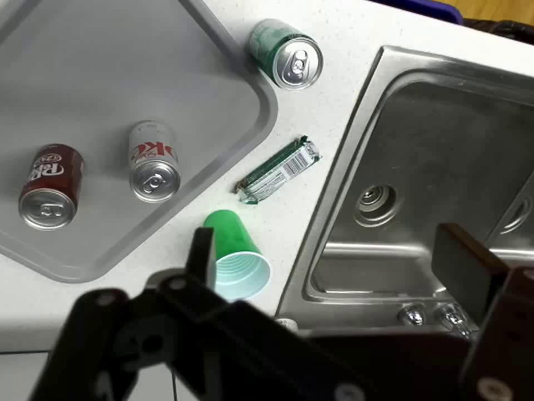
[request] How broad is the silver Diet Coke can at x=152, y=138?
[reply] Best guess: 5.1 cm.
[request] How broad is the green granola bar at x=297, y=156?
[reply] Best guess: 4.1 cm.
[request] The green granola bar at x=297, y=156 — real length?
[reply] About 13.2 cm.
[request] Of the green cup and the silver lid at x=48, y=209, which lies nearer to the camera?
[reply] Should be the silver lid.
